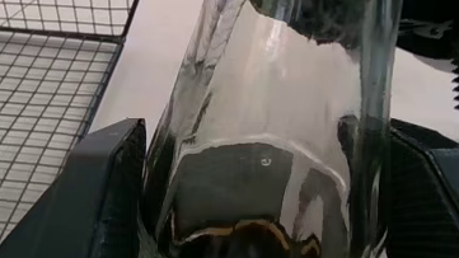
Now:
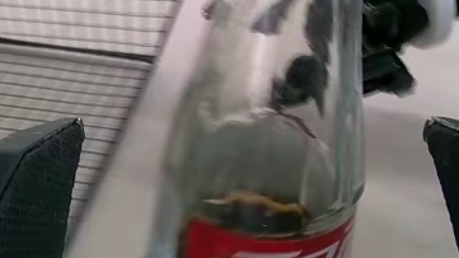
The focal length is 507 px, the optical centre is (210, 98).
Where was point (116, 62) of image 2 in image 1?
[78, 45]
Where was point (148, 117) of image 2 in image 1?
[113, 105]
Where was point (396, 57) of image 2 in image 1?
moved
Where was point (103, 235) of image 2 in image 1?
hidden
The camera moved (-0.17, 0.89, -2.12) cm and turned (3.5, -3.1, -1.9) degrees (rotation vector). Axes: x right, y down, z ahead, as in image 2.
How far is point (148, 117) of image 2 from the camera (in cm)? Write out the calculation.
In image 1: (113, 105)
Lens distortion: small
With the camera's turn undone = (113, 105) rotated by (-3.5, 3.1, 1.9) degrees = (140, 133)
Parallax in y = 133 − 117 = 16 px
Pixels from centre = 133 − 98 = 35 px
Depth = (focal length × move down − pixels from centre × move ahead) ÷ parallax = (507 × 0.89 − 35 × (-2.12)) ÷ 16 = (451.23 − (-74.2)) ÷ 16 = 525.43 ÷ 16 = 32.8 cm
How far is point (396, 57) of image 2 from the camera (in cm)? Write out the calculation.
In image 1: it moved, so can't triangulate
Estimated depth ≈ 24.7 cm
